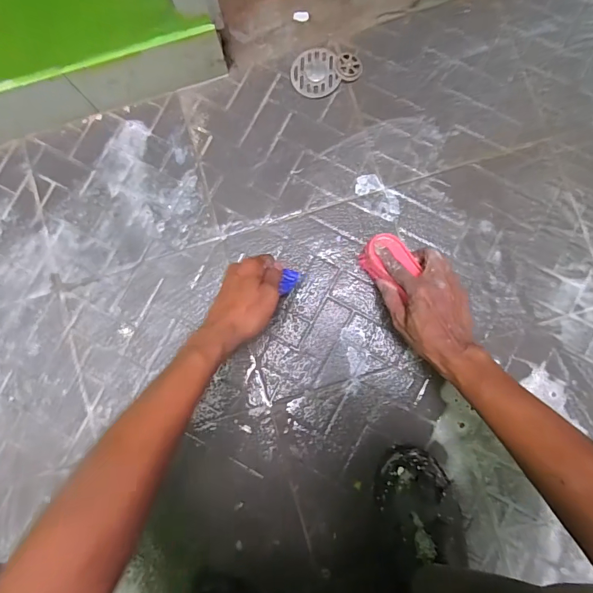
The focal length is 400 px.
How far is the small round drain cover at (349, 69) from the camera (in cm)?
59.6
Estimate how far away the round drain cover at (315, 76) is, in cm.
60.1
